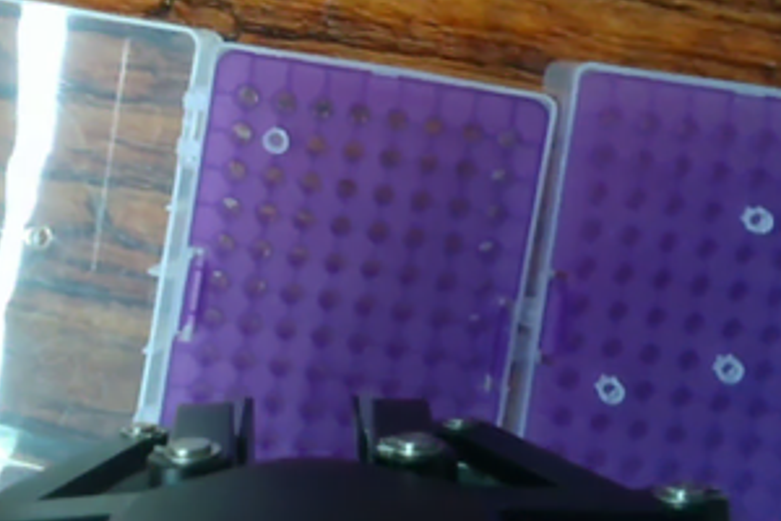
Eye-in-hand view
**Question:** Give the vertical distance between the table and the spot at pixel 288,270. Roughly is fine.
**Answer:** It's 4 centimeters up.

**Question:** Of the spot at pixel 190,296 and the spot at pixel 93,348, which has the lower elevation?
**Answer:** The spot at pixel 93,348 is lower.

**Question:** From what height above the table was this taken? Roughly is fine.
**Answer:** The camera is at 32 centimeters.

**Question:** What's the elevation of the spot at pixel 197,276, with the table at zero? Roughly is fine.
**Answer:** Its height is 4 centimeters.

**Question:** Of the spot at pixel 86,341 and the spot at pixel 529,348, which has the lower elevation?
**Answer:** The spot at pixel 86,341 is lower.

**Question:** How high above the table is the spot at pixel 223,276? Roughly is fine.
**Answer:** It's 4 centimeters up.

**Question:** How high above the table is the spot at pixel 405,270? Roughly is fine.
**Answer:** It's 4 centimeters up.

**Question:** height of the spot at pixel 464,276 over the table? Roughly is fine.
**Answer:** Its height is 4 centimeters.

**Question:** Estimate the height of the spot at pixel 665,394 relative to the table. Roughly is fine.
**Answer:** It's 4 centimeters up.

